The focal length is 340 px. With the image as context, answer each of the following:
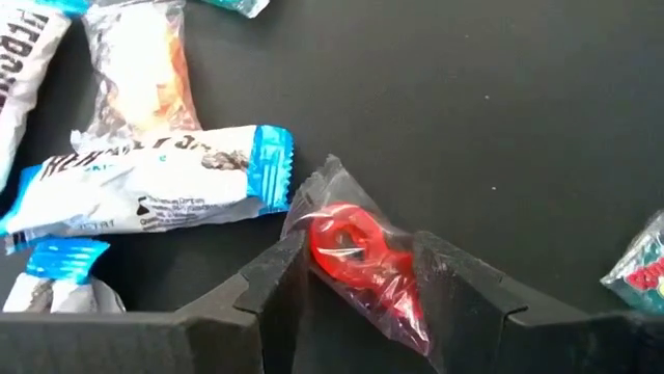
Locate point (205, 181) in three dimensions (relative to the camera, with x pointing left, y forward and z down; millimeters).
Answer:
(35, 93, -2)

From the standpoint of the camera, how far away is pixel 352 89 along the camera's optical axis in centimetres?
11.8

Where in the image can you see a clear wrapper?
(342, 239)

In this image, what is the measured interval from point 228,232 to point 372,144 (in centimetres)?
5.5

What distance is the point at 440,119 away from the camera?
116 millimetres

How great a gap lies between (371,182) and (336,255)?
2.7 centimetres

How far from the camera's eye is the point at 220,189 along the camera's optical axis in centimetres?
9.2

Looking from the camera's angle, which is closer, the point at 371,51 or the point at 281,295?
the point at 281,295

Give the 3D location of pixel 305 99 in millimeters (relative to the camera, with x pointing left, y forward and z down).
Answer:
(10, 117, -32)

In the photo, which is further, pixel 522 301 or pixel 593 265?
pixel 593 265

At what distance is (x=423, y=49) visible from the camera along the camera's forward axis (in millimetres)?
122

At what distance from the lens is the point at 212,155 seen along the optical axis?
0.10 meters

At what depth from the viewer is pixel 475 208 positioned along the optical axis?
110 millimetres

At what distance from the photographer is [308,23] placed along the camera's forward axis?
0.12 meters

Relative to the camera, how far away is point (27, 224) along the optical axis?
0.301 ft

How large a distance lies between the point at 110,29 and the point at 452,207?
0.13m

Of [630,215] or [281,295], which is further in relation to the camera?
[630,215]

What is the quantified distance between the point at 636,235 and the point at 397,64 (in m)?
0.10
